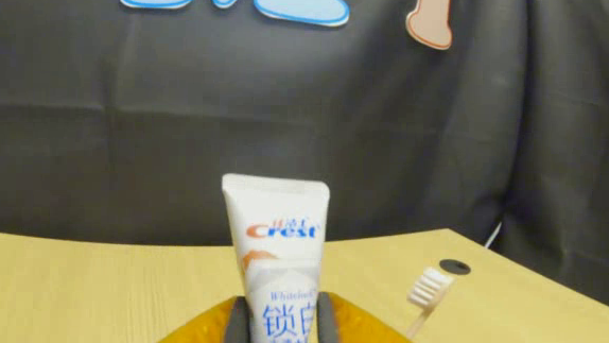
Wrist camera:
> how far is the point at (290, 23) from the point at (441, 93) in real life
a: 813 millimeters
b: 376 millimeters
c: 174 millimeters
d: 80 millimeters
b
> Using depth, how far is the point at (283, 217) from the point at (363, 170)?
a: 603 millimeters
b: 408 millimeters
a
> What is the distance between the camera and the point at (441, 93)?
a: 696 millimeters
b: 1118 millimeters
a
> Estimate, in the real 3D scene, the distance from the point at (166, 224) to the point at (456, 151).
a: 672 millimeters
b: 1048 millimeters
a
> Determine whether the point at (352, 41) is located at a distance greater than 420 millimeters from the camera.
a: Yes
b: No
a
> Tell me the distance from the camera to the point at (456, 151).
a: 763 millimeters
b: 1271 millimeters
a
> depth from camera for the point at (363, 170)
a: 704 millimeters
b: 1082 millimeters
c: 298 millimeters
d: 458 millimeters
a
